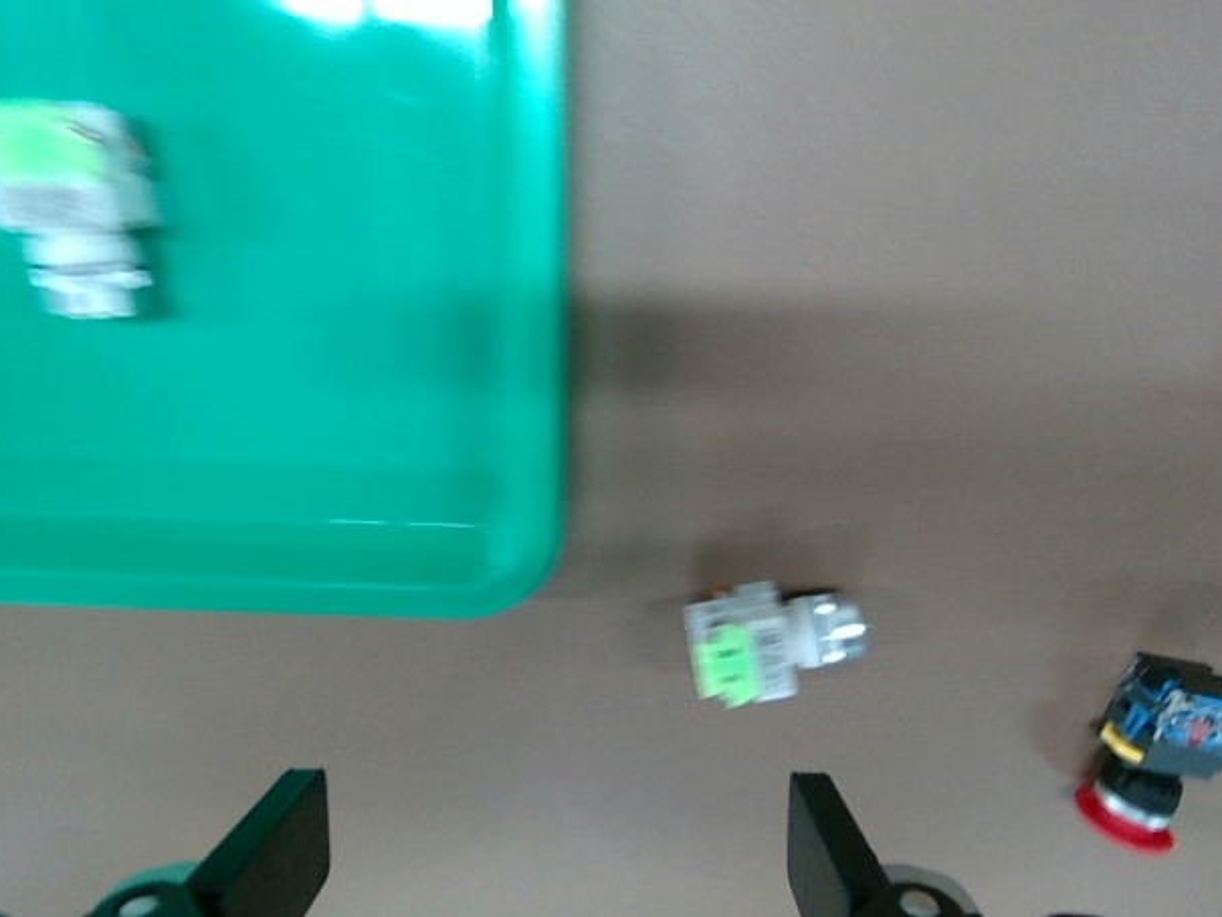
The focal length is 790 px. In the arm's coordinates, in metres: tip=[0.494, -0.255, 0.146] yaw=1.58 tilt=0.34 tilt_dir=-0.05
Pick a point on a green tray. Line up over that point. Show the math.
Green tray: at (328, 429)
Going straight down, the gripper lands at: (589, 490)
Error right in the picture: about -0.097 m
Error up in the picture: about 0.028 m
Picture right, in the arm's axes = (cos(yaw), sin(yaw)) = (cos(1.58), sin(1.58)) = (-0.009, 1.000)
Picture up, in the arm's axes = (-sin(yaw), cos(yaw)) = (-1.000, -0.009)
Move = error right * picture right + error up * picture up = -0.097 * (-0.009, 1.000) + 0.028 * (-1.000, -0.009) = (-0.027, -0.097) m
Goal = tip + move = (0.494, -0.255) + (-0.027, -0.097) = (0.467, -0.352) m
Distance to move = sqrt((-0.027)^2 + (-0.097)^2) = 0.101 m
Lined up already (within 0.02 m)? 0.101 >= 0.02, so no
